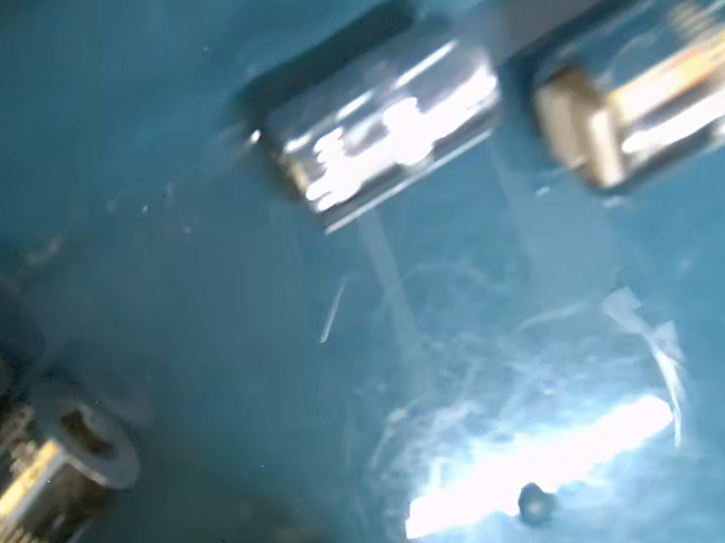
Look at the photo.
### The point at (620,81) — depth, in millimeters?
About 83 millimeters from the camera.

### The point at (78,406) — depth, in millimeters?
About 86 millimeters from the camera.

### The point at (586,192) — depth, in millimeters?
About 100 millimeters from the camera.

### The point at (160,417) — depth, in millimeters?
About 92 millimeters from the camera.

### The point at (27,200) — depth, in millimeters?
About 86 millimeters from the camera.

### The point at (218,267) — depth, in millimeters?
About 91 millimeters from the camera.

